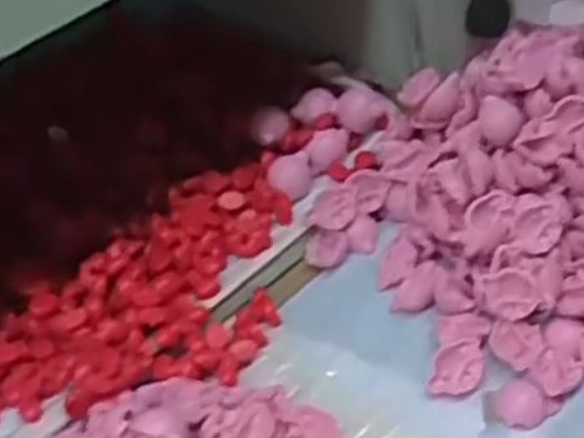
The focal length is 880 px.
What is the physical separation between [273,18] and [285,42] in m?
0.021

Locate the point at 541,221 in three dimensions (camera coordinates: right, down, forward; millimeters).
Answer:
(149, 1, 512)

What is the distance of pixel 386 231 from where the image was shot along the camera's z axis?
0.587 metres

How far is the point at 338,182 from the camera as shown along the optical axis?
61.5cm

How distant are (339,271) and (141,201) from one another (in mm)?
139

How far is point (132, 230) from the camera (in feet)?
1.935

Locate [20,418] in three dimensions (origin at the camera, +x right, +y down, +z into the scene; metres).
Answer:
(-0.153, 0.115, 0.521)

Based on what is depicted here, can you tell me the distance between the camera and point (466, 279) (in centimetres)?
51.4

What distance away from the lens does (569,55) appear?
0.579 metres

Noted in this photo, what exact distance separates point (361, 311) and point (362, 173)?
3.96 inches

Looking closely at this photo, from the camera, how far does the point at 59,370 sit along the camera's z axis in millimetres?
521

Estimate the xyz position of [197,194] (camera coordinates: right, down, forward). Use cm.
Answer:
(-6.1, -1.5, 60.4)

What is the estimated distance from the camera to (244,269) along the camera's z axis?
57.9cm

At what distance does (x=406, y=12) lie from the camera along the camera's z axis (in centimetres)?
68.2

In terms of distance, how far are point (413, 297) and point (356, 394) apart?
74 millimetres

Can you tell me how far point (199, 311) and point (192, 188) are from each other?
93mm

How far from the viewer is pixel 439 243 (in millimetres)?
548

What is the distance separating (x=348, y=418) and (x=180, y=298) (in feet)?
0.431
